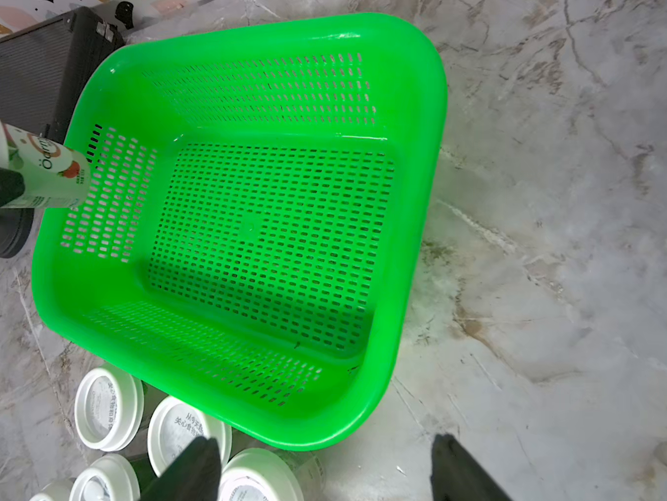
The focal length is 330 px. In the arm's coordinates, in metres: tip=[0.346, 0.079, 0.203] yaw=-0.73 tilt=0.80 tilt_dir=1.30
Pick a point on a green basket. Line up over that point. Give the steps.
Green basket: pixel (228, 269)
Spot straight below the gripper: (426, 385)
Error right in the picture ~ -0.195 m
Error up in the picture ~ 0.101 m
Picture right, in the arm's axes = (cos(yaw), sin(yaw)) = (cos(-0.73), sin(-0.73)) = (0.745, -0.667)
Picture up, in the arm's axes = (-sin(yaw), cos(yaw)) = (0.667, 0.745)
Move = error right * picture right + error up * picture up = -0.195 * (0.745, -0.667) + 0.101 * (0.667, 0.745) = (-0.078, 0.205) m
Goal = tip + move = (0.346, 0.079) + (-0.078, 0.205) = (0.268, 0.284) m
Length of the move = sqrt((-0.078)**2 + 0.205**2) = 0.219 m
Lined up before moving (within 0.02 m)? 0.219 >= 0.02, so no
